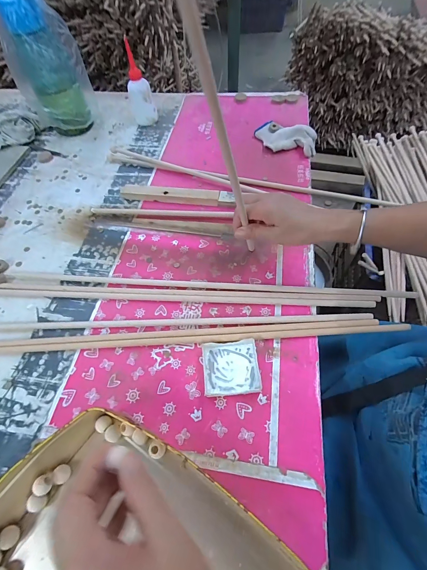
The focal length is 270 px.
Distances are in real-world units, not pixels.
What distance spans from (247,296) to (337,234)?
0.527 ft

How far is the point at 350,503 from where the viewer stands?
0.36 meters

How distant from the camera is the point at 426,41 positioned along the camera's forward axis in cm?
109.7

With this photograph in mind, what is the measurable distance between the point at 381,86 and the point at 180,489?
1.70m

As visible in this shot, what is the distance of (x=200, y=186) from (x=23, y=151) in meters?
0.48

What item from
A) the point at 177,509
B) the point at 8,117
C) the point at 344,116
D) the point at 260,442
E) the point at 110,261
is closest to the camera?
the point at 177,509

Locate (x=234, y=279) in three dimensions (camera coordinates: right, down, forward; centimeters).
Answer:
(3.6, -1.0, 46.4)

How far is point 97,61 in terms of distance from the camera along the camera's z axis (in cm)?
113.7

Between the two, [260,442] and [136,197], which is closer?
[260,442]

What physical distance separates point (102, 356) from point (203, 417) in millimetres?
175

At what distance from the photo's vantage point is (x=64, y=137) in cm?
73.5

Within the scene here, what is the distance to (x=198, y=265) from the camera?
487mm

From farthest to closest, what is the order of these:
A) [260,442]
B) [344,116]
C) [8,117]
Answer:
1. [344,116]
2. [8,117]
3. [260,442]

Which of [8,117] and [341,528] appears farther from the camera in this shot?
[8,117]

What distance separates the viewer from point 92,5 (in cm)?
100.5

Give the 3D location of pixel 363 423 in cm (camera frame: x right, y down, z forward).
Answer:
(21.5, 19.8, 38.6)

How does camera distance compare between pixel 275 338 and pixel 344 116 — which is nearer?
pixel 275 338

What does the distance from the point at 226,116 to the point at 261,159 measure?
22.1cm

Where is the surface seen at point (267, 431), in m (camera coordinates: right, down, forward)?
(0.067, 0.184, 0.338)

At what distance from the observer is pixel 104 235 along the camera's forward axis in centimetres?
54.2

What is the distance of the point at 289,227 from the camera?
0.36 m

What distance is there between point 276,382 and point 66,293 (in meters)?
0.37

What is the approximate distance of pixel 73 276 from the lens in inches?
19.19
